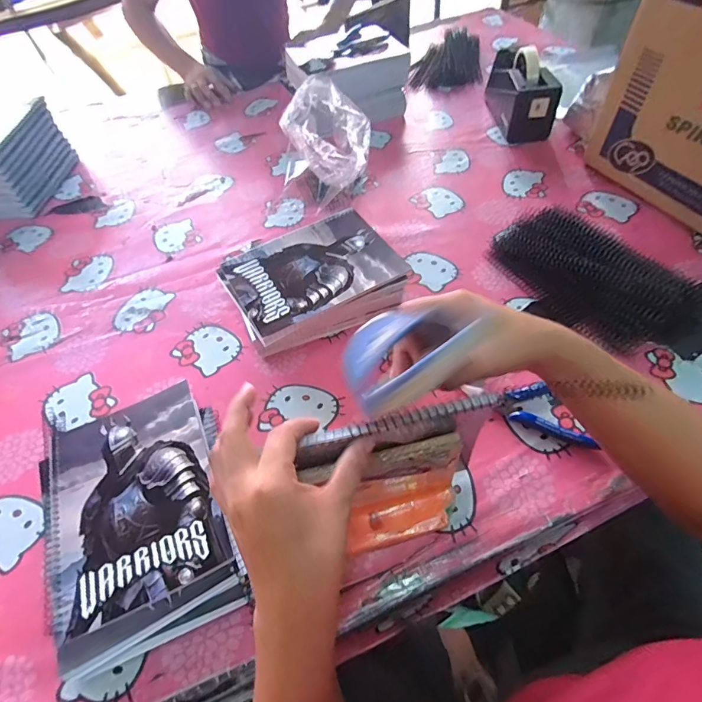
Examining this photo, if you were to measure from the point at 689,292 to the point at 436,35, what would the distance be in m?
0.975

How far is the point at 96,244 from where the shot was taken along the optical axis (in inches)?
27.56

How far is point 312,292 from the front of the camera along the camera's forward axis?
0.503 meters

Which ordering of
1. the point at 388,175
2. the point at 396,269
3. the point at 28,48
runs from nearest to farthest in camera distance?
the point at 396,269, the point at 388,175, the point at 28,48

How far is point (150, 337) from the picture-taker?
0.574 metres

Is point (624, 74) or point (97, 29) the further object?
point (97, 29)

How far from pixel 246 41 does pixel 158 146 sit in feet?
1.698

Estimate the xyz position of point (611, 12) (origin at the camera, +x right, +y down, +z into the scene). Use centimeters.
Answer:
(108.6, -141.1, 177.1)

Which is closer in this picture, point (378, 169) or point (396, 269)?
point (396, 269)

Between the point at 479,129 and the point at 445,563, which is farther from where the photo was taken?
the point at 479,129

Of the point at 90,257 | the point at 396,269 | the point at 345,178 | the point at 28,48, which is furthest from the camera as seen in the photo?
the point at 28,48

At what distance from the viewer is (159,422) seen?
440 millimetres

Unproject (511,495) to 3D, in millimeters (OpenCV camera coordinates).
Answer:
(156, 141, 414)

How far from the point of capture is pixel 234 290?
522mm

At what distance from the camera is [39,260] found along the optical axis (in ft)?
2.256

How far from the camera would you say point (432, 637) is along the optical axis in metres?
0.525

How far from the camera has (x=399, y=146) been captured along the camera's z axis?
0.826 meters

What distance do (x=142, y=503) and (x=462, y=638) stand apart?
1.386 feet

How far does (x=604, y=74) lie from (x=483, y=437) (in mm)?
674

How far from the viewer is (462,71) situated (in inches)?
39.22

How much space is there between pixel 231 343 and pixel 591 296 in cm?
45.4

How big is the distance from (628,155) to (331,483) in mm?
709

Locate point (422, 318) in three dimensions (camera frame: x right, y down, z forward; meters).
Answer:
(0.055, -0.025, 0.327)
